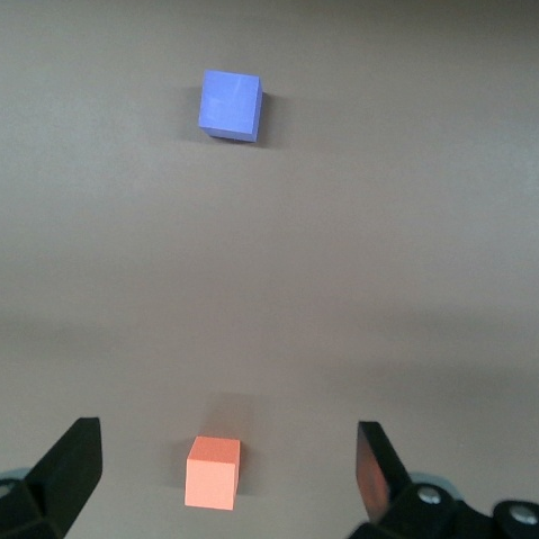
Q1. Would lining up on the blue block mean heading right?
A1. Nope

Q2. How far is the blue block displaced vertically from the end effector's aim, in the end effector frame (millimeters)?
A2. The blue block is 195 millimeters up.

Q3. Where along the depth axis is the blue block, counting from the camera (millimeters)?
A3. Close to 471 millimeters.

